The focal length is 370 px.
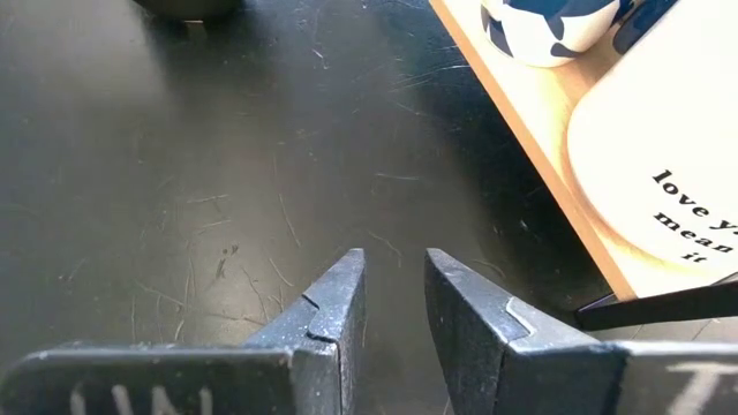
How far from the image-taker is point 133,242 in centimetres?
19.8

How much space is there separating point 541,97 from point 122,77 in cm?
25.5

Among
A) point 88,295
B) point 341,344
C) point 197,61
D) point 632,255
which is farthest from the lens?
point 197,61

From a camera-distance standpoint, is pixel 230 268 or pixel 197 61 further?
pixel 197 61

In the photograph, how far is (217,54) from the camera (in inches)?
9.99

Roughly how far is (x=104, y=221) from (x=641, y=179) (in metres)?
0.253

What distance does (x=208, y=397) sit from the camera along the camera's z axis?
0.036 metres

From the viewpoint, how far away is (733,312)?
12.5 cm

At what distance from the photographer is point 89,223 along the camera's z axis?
201mm

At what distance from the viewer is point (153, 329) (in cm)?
18.2

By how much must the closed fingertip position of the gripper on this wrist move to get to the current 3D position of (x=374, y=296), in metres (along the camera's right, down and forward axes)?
(-0.006, 0.028, 0.086)

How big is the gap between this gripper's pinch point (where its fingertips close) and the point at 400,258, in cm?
9.6

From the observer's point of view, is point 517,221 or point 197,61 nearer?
point 517,221

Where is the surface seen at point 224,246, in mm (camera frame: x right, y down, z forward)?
(-75, 20, 200)

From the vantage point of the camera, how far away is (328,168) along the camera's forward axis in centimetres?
22.3

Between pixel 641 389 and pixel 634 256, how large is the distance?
0.156 metres

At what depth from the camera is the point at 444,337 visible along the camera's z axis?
3.63 inches

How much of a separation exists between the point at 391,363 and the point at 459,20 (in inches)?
7.49

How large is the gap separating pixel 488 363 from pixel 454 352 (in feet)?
0.058

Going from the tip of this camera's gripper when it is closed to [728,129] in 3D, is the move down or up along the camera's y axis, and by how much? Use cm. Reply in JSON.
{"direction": "up", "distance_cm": 4.1}

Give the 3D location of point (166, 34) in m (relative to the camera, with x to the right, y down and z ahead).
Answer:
(-0.138, -0.121, 0.259)

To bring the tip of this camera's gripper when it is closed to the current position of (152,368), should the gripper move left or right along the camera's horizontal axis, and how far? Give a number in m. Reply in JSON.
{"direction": "left", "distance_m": 0.030}

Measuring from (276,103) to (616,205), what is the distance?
0.636 feet

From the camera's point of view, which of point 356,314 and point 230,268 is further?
point 230,268

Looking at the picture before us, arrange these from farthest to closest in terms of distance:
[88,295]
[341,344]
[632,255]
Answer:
[88,295], [632,255], [341,344]

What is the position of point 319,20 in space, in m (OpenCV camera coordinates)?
(-0.033, -0.138, 0.274)

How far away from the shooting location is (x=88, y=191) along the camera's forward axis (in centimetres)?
20.8
